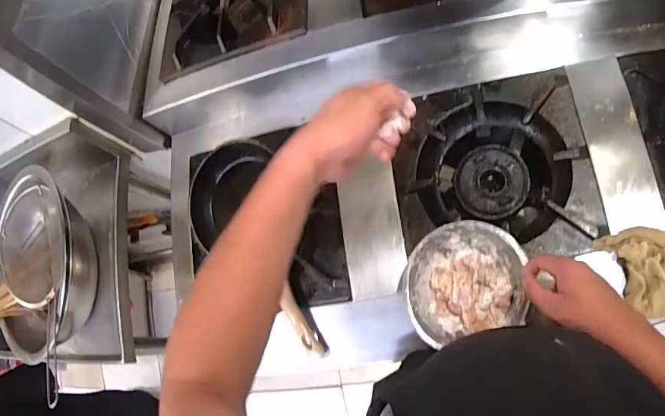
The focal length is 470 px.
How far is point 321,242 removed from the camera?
744mm

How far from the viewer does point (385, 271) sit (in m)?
0.702

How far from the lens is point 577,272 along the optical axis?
0.449m

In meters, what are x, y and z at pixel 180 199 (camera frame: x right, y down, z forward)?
(-0.293, -0.011, 0.857)

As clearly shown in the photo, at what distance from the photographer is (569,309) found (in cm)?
43.6

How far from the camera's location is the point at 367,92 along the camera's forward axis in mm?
424

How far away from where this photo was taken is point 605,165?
60.4 cm

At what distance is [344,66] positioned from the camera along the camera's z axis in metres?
0.811

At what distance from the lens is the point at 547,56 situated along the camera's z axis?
2.206 feet

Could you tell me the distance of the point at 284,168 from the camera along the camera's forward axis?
1.323 ft

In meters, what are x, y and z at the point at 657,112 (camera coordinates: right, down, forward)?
(0.495, -0.147, 0.584)

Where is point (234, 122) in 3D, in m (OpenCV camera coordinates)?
(-0.186, -0.151, 0.844)
